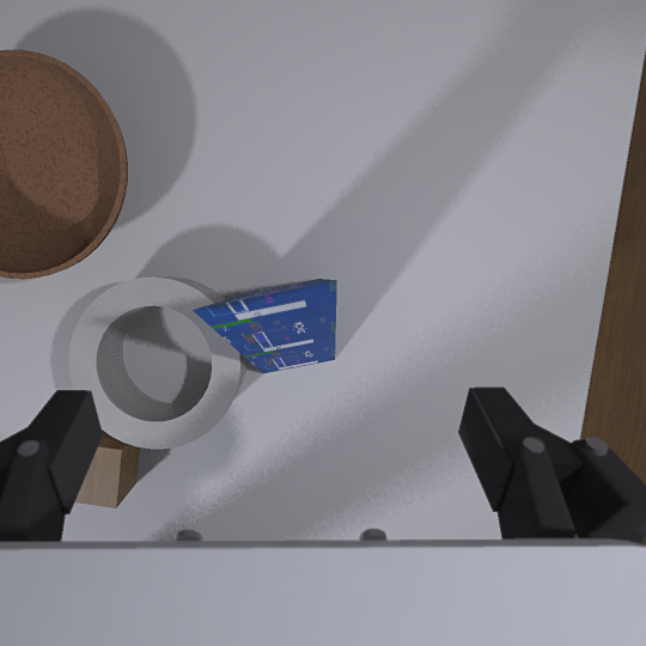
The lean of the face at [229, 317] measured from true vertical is 18°.
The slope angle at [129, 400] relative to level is 90°.
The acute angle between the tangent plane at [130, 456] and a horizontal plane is 90°.
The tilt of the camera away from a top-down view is 6°.
